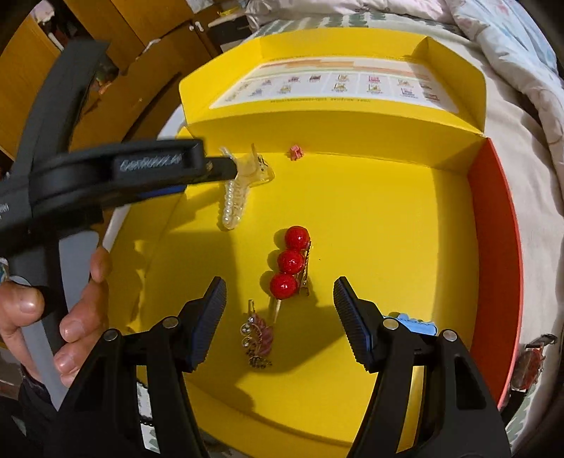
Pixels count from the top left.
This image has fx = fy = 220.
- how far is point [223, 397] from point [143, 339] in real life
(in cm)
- Straight line: 11.1 cm.
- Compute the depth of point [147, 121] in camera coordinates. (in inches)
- I'd say 30.7 in.
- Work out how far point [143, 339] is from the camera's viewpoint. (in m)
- The camera is 0.066 m from point [143, 339].
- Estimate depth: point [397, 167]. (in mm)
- It's roughly 178 mm from the lens.
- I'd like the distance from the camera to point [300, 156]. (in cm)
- Estimated at 21.5 cm.
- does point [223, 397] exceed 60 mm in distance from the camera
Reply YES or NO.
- YES
